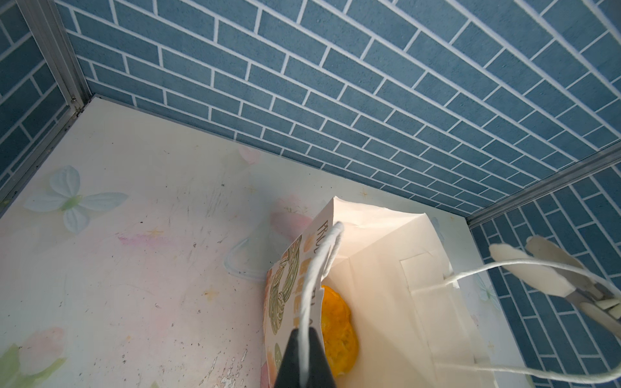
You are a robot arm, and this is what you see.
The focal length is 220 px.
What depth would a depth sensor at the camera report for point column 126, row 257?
34.6 centimeters
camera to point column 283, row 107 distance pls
47.3 centimeters
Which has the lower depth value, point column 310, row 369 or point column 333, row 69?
point column 310, row 369
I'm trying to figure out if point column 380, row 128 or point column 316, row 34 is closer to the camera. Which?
point column 316, row 34
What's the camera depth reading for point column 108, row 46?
38.8 centimeters
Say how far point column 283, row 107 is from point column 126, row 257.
38.8 centimeters
